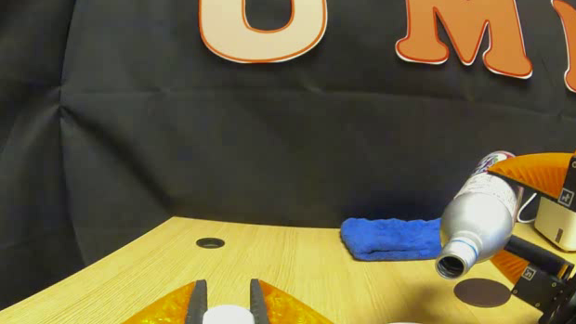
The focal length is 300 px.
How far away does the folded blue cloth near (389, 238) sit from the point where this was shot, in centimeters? The depth is 52.6 centimeters.
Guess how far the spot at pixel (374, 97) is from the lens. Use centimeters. Roughly 58.2 centimeters.
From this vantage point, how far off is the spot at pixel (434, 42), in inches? 20.6 inches from the camera.
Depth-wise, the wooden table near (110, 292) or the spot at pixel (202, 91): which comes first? It looks like the wooden table near (110, 292) is nearer.
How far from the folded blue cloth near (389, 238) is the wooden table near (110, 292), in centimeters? Straight line: 47.5 centimeters.
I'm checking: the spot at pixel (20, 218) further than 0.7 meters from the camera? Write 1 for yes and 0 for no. 0
